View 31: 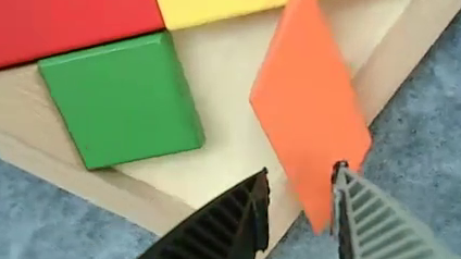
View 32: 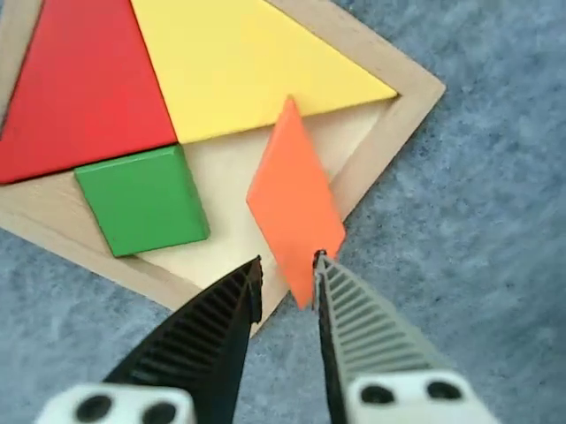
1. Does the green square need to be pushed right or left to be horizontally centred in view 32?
right
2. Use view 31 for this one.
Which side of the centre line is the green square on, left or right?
left
